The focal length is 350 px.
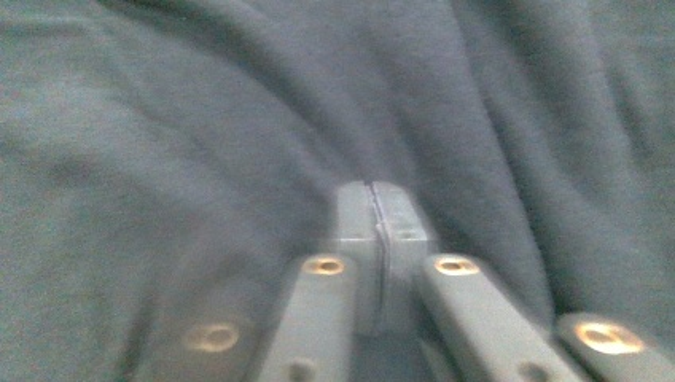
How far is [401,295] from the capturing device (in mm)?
80

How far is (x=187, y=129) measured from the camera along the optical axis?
14.8 cm

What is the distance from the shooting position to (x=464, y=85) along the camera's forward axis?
13.4 centimetres

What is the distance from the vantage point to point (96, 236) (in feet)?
0.414

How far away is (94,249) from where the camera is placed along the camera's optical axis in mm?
125

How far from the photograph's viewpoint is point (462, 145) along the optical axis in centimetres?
12.7

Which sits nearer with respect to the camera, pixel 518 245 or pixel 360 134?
pixel 518 245

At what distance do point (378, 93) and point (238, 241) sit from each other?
0.085 meters

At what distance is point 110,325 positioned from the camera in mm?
114

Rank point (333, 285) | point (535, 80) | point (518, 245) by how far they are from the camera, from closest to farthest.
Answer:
1. point (333, 285)
2. point (518, 245)
3. point (535, 80)

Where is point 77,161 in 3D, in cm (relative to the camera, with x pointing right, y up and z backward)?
(-10.1, 1.1, -13.4)

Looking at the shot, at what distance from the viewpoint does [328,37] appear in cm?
16.1

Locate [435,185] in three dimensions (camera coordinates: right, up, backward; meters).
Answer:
(0.037, 0.002, -0.131)

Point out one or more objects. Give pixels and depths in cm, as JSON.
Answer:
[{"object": "cloth", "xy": [198, 120], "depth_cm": 15.1}]

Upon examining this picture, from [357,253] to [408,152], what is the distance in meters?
0.073

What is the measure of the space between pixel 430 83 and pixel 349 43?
0.151 ft

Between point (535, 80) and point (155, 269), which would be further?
point (535, 80)

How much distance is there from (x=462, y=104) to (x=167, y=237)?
12.0cm
